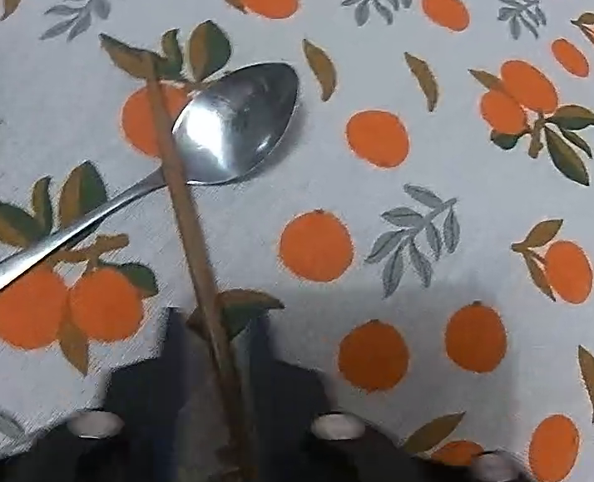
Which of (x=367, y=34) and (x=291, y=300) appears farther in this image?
(x=367, y=34)

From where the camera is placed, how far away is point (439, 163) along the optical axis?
0.523 ft

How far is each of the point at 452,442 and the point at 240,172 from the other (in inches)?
3.79

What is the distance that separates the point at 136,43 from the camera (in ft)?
0.514

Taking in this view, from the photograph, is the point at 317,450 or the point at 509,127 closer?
the point at 317,450

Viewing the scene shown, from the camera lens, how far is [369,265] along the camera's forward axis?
0.143 m

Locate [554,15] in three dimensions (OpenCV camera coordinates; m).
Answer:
(0.124, -0.100, 0.200)

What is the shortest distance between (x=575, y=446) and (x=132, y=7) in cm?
21.0

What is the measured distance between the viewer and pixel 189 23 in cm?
16.3

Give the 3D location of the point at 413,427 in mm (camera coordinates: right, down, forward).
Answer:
(33, 50, 130)

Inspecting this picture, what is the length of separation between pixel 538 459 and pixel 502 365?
0.107ft

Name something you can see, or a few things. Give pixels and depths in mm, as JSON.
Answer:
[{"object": "metal spoon", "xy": [128, 198], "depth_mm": 138}, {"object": "brown chopstick", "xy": [193, 223], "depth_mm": 139}]

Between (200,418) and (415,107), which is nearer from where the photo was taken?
(200,418)

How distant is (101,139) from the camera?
0.143 m

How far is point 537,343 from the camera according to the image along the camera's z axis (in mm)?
144

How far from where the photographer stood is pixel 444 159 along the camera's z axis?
160 millimetres

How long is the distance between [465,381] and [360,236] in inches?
2.05

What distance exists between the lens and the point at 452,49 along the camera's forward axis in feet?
0.585
